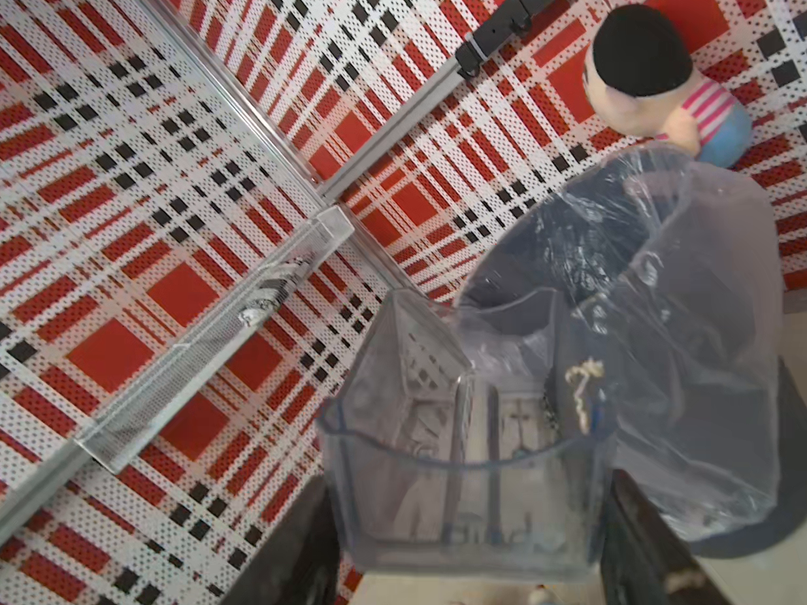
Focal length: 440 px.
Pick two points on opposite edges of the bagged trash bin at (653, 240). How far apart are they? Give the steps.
Physical span ≈ 26.2 cm
Edges: (558, 192), (776, 420)
Apparent span = √((776 − 558)² + (420 − 192)²) = 315 px
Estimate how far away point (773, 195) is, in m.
0.519
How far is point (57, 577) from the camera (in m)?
0.515
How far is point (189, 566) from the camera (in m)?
0.599
